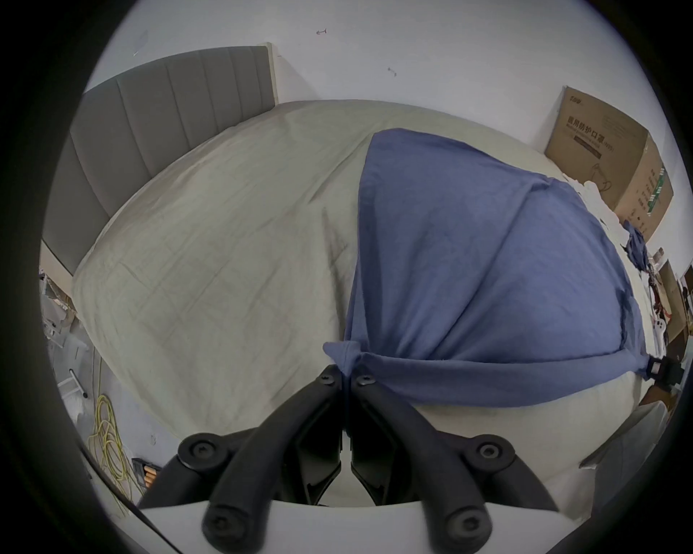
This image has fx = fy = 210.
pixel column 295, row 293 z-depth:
0.143 metres.
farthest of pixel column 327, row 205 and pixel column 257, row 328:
Pixel column 327, row 205.
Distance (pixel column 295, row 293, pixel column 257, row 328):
0.036 metres.
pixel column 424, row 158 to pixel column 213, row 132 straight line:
0.684 metres.
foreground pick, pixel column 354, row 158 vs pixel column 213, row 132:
Pixel column 354, row 158.
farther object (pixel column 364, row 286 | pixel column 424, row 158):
Pixel column 424, row 158.
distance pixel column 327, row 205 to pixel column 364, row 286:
0.106 metres.
